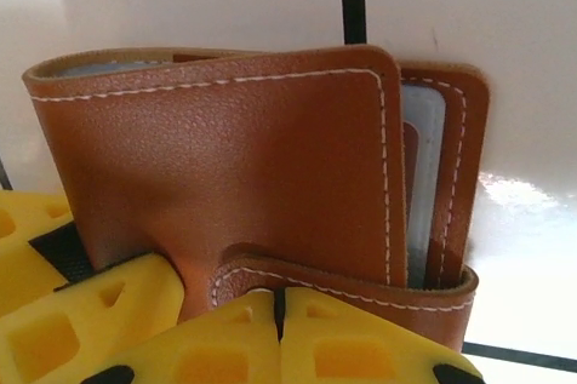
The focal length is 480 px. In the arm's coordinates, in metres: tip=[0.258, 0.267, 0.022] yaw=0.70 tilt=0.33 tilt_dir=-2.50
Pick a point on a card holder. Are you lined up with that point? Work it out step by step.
Card holder: pixel (234, 156)
Going straight down, the gripper lands at: (302, 262)
Offset right in the picture ≈ -0.007 m
Offset up in the picture ≈ 0.033 m
Picture right, in the arm's axes = (cos(yaw), sin(yaw)) = (cos(0.70), sin(0.70)) = (0.765, 0.644)
Picture up, in the arm's axes = (-sin(yaw), cos(yaw)) = (-0.644, 0.765)
Move = offset right × picture right + offset up × picture up = -0.007 × (0.765, 0.644) + 0.033 × (-0.644, 0.765) = (-0.027, 0.021) m
New position = tip + move = (0.258, 0.267) + (-0.027, 0.021) = (0.231, 0.288) m
Length of the move = √((-0.027)² + 0.021²) = 0.034 m
Lined up (within 0.02 m)? 0.034 ≥ 0.02, so no
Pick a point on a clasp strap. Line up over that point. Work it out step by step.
Clasp strap: pixel (343, 290)
Going straight down, the gripper lands at: (302, 262)
Offset right in the picture ≈ 0.012 m
Offset up in the picture ≈ 0.010 m (measured in the arm's xy plane; from this camera angle, the point appears below the landing spot)
Picture right, in the arm's axes = (cos(yaw), sin(yaw)) = (cos(0.70), sin(0.70)) = (0.765, 0.644)
Picture up, in the arm's axes = (-sin(yaw), cos(yaw)) = (-0.644, 0.765)
Move = offset right × picture right + offset up × picture up = 0.012 × (0.765, 0.644) + 0.010 × (-0.644, 0.765) = (0.003, 0.015) m
New position = tip + move = (0.258, 0.267) + (0.003, 0.015) = (0.261, 0.282) m
Length of the move = √(0.003² + 0.015²) = 0.015 m
Lined up before the move (within 0.02 m)? 0.015 < 0.02, so yes
